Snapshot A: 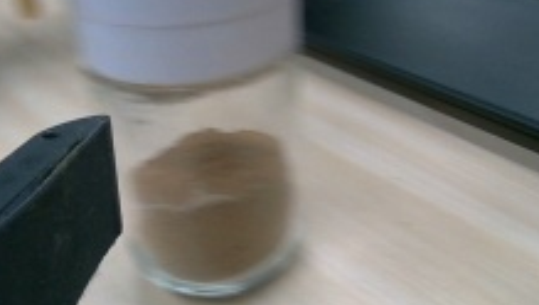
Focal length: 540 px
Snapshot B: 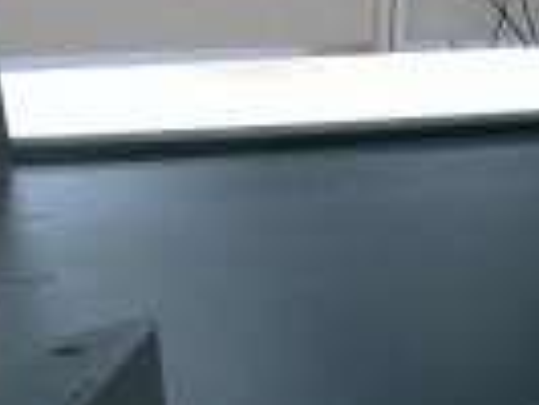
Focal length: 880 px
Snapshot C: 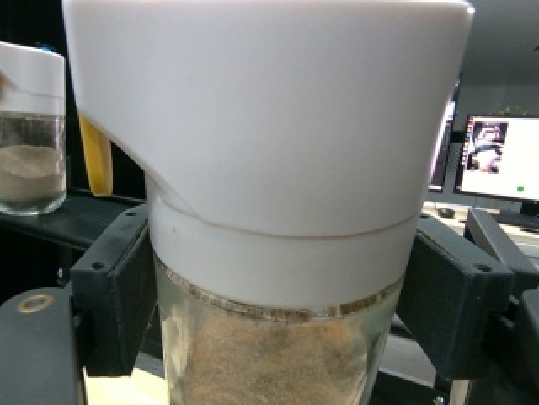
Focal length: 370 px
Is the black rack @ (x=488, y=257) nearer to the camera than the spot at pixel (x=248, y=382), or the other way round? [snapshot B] The spot at pixel (x=248, y=382)
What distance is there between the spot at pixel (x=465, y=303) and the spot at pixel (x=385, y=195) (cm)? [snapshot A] Approx. 6.0 centimeters
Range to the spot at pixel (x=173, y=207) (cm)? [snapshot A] Approx. 17.7 centimeters
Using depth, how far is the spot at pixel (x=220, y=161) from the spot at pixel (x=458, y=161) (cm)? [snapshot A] Approx. 12.5 centimeters
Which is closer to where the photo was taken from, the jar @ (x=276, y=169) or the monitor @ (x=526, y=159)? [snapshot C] The jar
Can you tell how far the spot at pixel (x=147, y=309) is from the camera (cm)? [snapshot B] Approx. 20.6 centimeters
